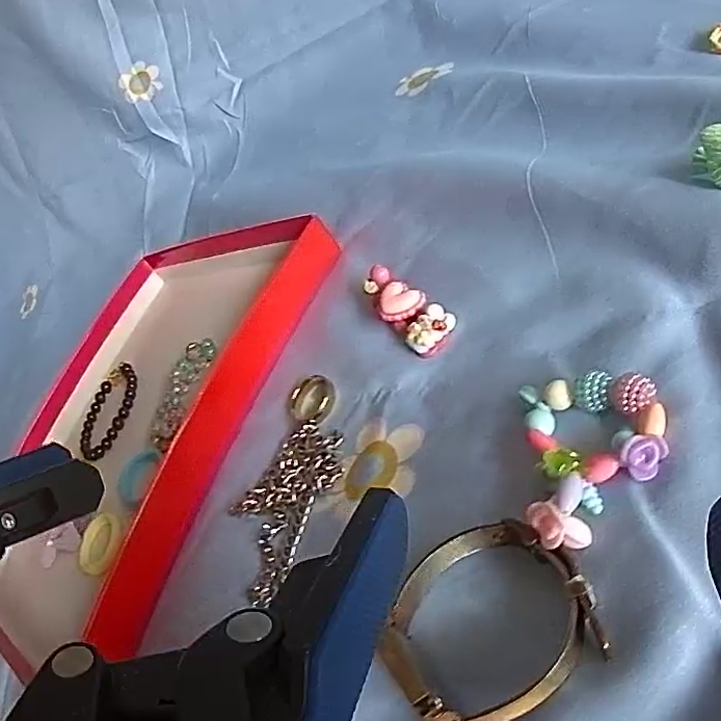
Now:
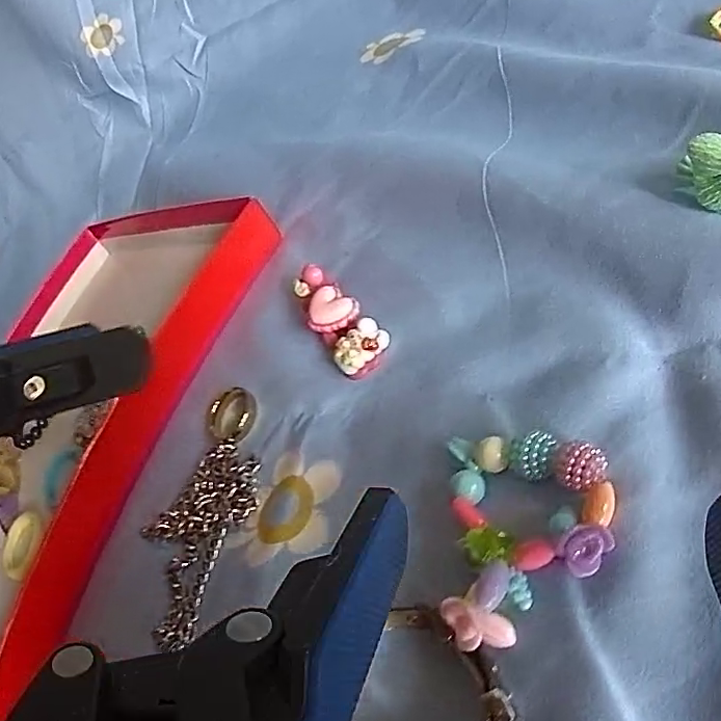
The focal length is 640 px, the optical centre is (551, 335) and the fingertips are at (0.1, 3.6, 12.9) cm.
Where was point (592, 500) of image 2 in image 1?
[646, 417]
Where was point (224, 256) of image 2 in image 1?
[287, 271]
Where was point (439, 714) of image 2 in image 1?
[526, 610]
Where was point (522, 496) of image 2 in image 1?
[587, 423]
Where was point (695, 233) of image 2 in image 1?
[711, 207]
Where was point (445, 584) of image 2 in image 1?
[525, 504]
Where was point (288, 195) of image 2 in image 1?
[345, 213]
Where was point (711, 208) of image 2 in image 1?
out of view
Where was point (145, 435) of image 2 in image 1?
[225, 431]
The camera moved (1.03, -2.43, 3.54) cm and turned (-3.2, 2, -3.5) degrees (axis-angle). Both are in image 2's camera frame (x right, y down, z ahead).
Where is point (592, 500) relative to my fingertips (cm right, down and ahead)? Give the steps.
In image 1: (646, 417)
Lens distortion: small
With the camera's turn undone = (646, 417) rotated by (3.2, -2, 3.5) degrees = (619, 386)
Parallax in y = 386 - 500 = -114 px
Pixels from centre = 386 - 335 = 51 px
Depth = (focal length * move down - pixels from centre * move ahead) / parallax = (640 * (-2.43) - 51 * 3.54) / (-114) = (-1555.2 - 180.54) / (-114) = -1735.74 / (-114) = 15.2 cm
Right of the camera = (x - centre x) * depth / focal length = (592 - 551) * 15.2 / 640 = 1.0 cm
Down from the camera = (y - centre y) * depth / focal length = (500 - 335) * 15.2 / 640 = 3.9 cm
From the fingertips = (right, down, depth) - fingertips = (1.0, 3.9, 15.2) - (0.1, 3.6, 12.9) = (0.9, 0.3, 2.3) cm
Between the fingers? no
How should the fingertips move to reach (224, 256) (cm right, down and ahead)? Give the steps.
In image 1: (287, 271)
Lens distortion: too large to triangulate
Depth by eye ≈ 26.6 cm
Right of the camera ≈ -15.0 cm
Down from the camera ≈ -3.6 cm
From the fingertips = (right, down, depth) - fingertips = (-15.0, -3.6, 26.6) - (0.1, 3.6, 12.9) = (-15.1, -7.2, 13.7) cm
Between the fingers? no
